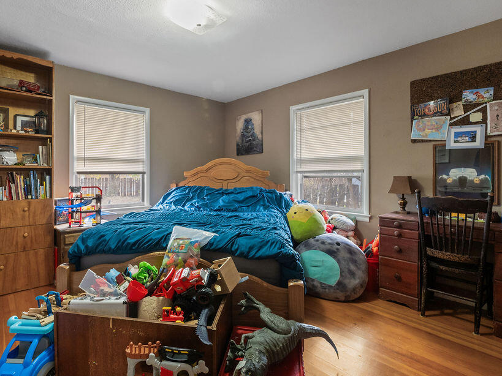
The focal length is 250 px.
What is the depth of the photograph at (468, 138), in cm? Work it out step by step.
Endpoints: (446, 137), (485, 136)
True span ≈ 34.8 cm
Apparent span = √((485 − 446)² + (137 − 136)²) = 39 px
Depth = focal length × true span ÷ apparent span = 250 × 34.8 ÷ 39 = 223.1 cm
